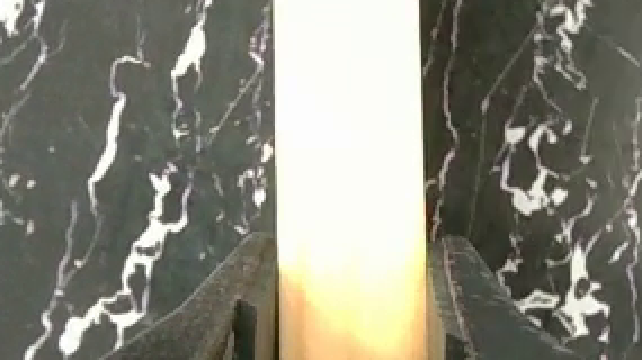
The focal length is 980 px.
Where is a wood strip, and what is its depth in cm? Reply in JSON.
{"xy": [348, 165], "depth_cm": 12.9}
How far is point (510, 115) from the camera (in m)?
0.45
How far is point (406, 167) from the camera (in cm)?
12.9
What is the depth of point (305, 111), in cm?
12.9
